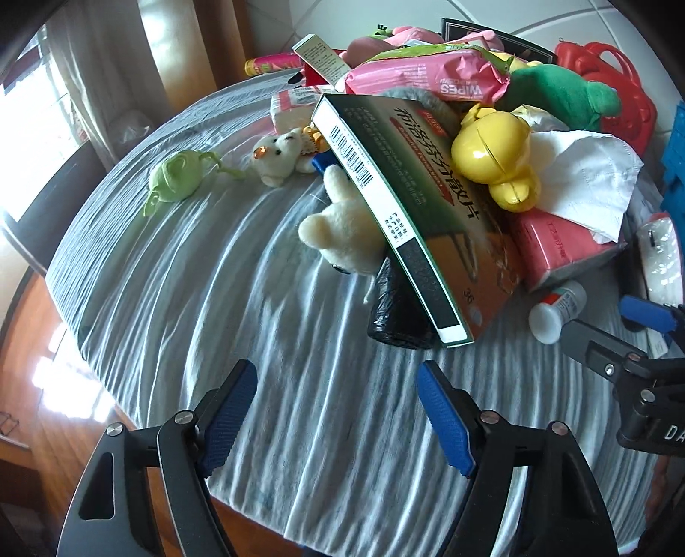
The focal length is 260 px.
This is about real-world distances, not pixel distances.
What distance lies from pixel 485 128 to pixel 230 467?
8.89 inches

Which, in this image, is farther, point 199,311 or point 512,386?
point 199,311

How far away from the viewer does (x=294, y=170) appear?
23.0 cm

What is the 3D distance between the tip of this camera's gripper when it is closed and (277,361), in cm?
3.8

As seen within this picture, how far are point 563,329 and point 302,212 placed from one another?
0.720 feet

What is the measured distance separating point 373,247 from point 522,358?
11.5 centimetres

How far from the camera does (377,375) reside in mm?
137

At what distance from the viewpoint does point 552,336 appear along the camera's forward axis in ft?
0.40

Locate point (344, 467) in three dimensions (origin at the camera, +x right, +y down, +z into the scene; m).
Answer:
(0.003, 0.088, 0.113)

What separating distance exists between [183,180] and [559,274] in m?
0.32

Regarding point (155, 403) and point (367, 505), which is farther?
point (155, 403)

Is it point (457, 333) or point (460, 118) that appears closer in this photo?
point (457, 333)

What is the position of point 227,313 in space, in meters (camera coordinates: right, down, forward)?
(-0.073, 0.014, 0.164)

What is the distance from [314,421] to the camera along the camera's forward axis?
0.416ft

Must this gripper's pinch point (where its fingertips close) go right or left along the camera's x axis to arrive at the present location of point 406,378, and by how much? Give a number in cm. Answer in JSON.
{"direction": "right", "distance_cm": 3.7}

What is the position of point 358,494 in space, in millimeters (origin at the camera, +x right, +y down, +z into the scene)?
(10, 102, 105)

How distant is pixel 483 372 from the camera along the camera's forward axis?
13.0cm

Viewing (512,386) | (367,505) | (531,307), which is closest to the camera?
(367,505)

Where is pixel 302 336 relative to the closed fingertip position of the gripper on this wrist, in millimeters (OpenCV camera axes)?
(-20, -9, 21)

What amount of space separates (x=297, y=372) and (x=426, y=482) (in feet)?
0.31

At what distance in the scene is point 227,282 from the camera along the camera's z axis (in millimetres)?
177

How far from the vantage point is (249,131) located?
30.5 centimetres

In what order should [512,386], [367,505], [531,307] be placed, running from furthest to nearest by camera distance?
[531,307]
[512,386]
[367,505]

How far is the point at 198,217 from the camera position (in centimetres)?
22.1

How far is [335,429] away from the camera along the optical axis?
0.12 metres

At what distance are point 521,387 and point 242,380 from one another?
0.491 ft

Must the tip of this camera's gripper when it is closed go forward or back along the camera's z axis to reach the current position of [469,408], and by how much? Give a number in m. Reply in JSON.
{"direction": "back", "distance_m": 0.054}
